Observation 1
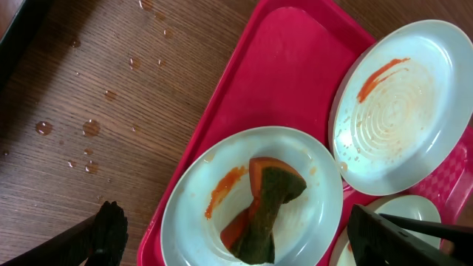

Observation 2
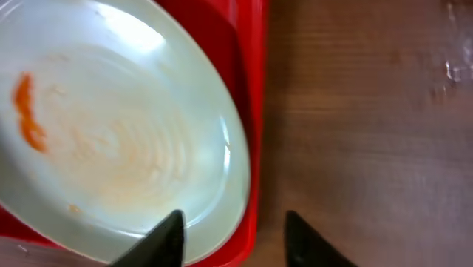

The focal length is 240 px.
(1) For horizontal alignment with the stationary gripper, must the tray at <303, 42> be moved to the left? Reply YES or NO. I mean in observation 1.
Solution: YES
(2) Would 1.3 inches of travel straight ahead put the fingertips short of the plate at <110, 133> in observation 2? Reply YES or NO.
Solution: YES
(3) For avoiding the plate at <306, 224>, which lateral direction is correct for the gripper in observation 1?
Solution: left
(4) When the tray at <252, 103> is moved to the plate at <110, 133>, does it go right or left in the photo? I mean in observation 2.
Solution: left
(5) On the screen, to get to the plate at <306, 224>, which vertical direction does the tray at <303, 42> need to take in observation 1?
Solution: down
